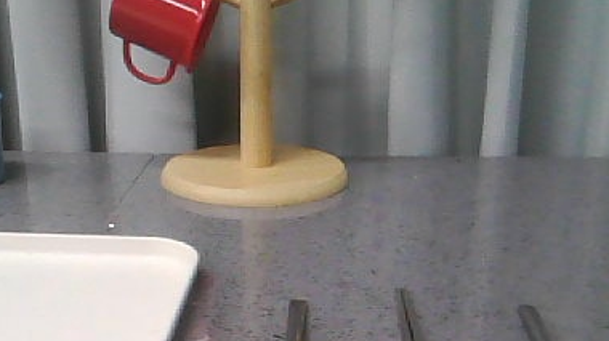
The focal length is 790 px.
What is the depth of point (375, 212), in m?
0.563
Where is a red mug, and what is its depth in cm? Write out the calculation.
Pixel: (167, 4)
Opposite edges: (112, 4), (205, 38)
Size in the image = √((205 - 112)² + (38 - 4)²) = 99 px
Real size ≈ 7.2 cm
Depth = focal length × real size / size in the image = 790 × 7.2 / 99 = 57.5 cm
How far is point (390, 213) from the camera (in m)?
0.559
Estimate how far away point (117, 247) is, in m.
0.465
